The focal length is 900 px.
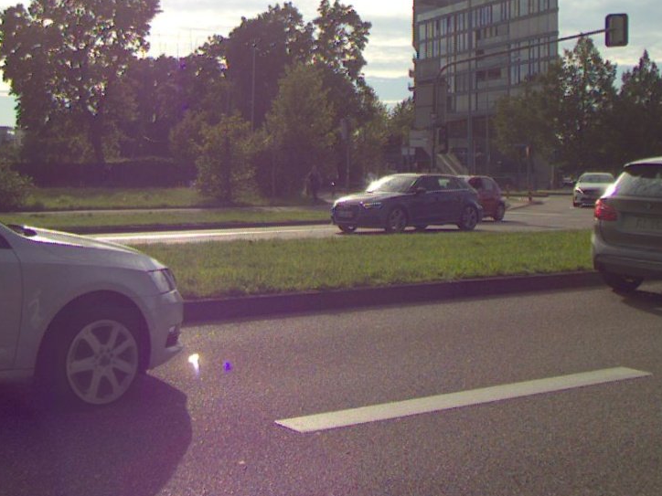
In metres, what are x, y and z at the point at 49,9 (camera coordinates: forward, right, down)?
(74.52, -24.38, -19.85)

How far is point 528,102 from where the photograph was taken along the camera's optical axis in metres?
75.8

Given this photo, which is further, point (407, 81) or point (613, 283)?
point (407, 81)

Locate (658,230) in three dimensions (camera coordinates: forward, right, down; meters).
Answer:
(9.77, 3.25, -0.20)

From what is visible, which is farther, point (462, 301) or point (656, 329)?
point (462, 301)

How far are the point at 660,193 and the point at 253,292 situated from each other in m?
4.29

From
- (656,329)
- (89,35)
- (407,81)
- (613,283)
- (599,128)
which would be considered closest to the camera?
(656,329)

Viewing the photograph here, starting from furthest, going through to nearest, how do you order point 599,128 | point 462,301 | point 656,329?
1. point 599,128
2. point 462,301
3. point 656,329

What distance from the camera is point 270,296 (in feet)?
28.4

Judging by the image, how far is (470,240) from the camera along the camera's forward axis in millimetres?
13670

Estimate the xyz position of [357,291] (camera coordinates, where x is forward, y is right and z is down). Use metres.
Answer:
(9.29, 0.24, 0.41)

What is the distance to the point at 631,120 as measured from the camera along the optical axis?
8070 centimetres

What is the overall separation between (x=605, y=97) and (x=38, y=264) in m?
83.2

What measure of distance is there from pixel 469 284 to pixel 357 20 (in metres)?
68.4

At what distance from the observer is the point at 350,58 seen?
7226 cm

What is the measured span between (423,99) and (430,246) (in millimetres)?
22803

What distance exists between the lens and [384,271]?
387 inches

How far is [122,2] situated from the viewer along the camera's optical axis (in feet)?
249

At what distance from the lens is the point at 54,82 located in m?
74.3

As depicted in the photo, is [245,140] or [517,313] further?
[245,140]

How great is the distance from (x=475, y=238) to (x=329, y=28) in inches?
2450

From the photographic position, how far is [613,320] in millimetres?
8687

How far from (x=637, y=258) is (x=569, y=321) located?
169 centimetres
